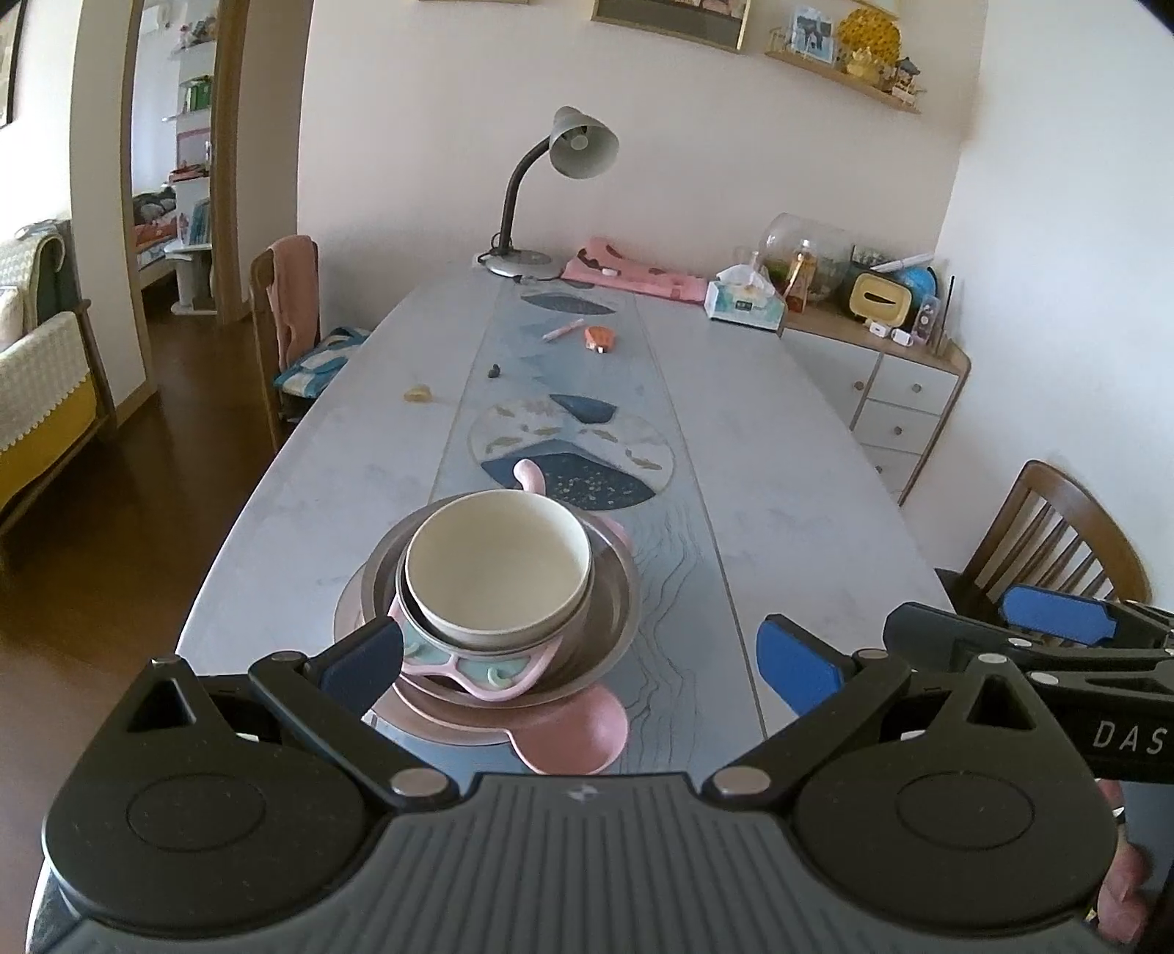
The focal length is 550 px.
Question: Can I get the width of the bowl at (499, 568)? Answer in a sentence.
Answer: The width of the bowl at (499, 568) is 11.2 centimeters.

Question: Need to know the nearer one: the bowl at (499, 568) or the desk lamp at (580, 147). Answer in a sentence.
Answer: Between the bowl at (499, 568) and the desk lamp at (580, 147), the lens is nearest to the bowl.

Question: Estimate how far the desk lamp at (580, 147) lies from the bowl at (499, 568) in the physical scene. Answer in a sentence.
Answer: distance from the bowl at (499, 568) to the desk lamp at (580, 147) is roughly 97.6 centimeters

